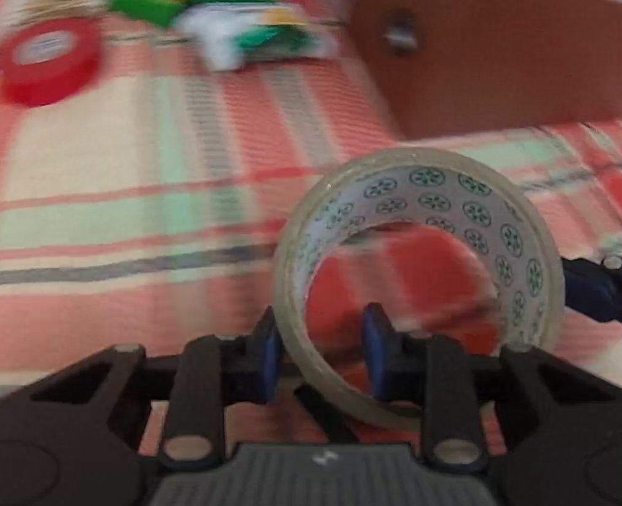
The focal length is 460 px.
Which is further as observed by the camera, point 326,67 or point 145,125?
point 326,67

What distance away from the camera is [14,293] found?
0.16 m

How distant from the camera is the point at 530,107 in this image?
0.755 ft

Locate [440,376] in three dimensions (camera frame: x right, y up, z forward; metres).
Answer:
(0.024, -0.024, 0.083)

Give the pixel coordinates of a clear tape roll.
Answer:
(431, 187)

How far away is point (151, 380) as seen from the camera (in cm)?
9.2

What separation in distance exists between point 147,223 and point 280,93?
0.352 ft

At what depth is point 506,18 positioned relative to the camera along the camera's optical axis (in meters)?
0.16

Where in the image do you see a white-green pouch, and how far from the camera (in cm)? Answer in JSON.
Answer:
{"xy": [260, 42], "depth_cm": 22.2}

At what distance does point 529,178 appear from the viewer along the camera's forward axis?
225 millimetres

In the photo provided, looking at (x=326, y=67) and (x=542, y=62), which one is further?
(x=326, y=67)

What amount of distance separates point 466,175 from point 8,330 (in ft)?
0.58

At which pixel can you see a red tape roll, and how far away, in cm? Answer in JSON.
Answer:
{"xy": [46, 65], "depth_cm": 21.3}

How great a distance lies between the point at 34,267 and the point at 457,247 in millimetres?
183

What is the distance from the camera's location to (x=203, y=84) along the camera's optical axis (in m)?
0.24

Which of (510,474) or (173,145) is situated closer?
(510,474)

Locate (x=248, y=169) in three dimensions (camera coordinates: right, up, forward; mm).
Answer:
(-29, 39, 208)

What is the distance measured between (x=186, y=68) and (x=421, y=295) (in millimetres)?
182

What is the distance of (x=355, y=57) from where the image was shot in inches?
10.34

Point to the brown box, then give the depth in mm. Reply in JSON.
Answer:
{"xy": [516, 47], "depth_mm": 181}

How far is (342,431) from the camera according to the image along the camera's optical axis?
5.74 inches
